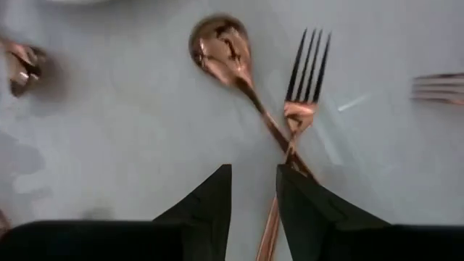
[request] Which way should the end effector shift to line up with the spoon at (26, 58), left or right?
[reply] left
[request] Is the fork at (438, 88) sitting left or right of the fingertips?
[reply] right
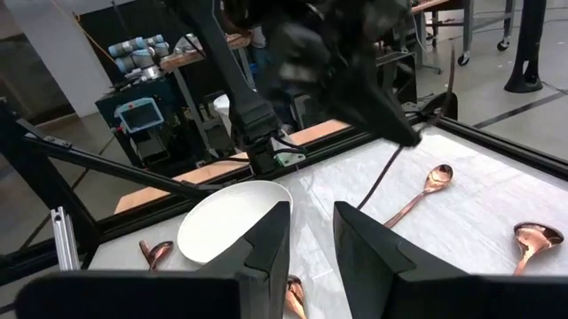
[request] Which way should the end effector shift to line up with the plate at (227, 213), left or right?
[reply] left
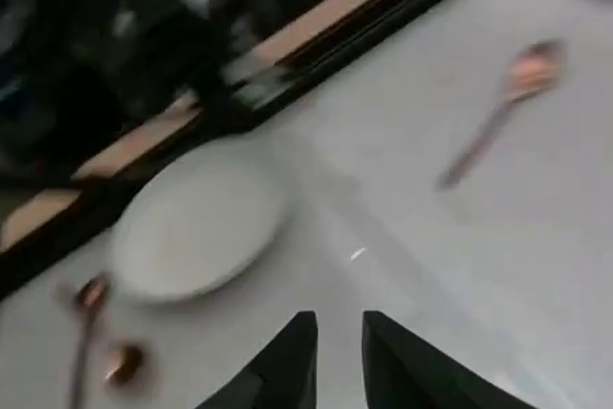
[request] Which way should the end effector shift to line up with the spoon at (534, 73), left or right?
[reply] right
